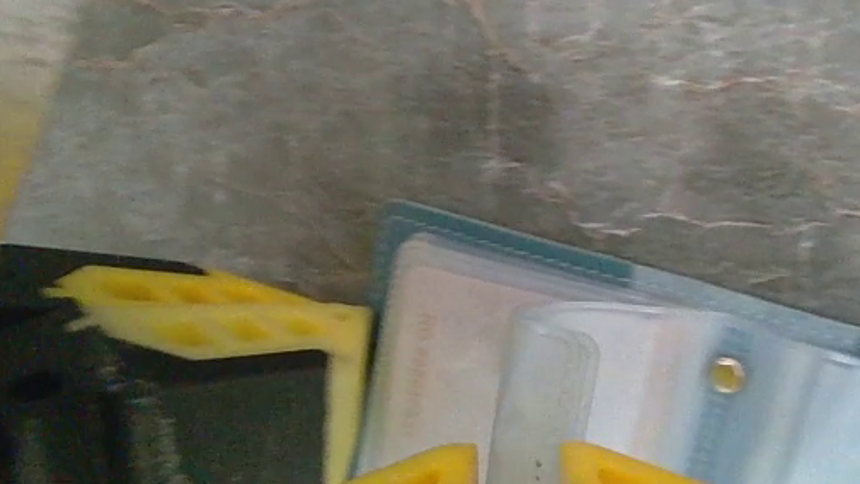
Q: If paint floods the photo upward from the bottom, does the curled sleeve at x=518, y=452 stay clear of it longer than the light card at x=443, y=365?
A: No
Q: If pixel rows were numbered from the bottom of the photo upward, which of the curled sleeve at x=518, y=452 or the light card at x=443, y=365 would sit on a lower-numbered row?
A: The curled sleeve
